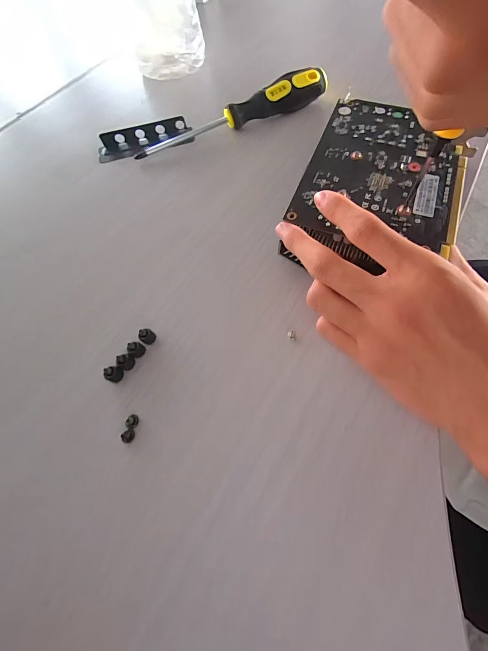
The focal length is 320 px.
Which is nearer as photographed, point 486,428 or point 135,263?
point 486,428

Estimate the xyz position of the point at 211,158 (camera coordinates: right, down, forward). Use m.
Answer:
(-0.031, -0.163, 0.293)

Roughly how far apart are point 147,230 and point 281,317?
14.0 centimetres

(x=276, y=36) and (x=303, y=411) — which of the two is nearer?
(x=303, y=411)

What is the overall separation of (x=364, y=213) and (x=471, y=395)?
0.108m

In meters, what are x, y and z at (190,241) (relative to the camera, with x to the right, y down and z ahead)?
(-0.043, -0.071, 0.259)

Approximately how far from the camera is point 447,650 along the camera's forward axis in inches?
6.29

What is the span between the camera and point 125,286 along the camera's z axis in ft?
0.817

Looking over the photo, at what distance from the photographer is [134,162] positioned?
0.302 m

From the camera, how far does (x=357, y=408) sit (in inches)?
7.55

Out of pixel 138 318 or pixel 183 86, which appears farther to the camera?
pixel 183 86

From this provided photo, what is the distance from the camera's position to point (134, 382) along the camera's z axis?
218 millimetres

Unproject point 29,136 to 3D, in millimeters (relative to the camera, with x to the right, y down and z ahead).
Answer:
(-227, -204, 343)

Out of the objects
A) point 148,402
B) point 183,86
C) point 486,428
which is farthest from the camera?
point 183,86

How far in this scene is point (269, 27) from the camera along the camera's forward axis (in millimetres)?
375

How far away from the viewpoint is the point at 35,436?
0.708 ft

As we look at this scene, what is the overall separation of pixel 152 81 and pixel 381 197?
12.86 inches

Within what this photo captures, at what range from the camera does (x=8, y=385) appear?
0.230 meters

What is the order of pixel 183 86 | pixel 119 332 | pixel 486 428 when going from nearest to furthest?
pixel 486 428
pixel 119 332
pixel 183 86

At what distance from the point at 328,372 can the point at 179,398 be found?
9.4cm

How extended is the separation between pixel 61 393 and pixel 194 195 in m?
0.181

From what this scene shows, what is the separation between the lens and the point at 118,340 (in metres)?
0.233

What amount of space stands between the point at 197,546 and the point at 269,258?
17.7 centimetres
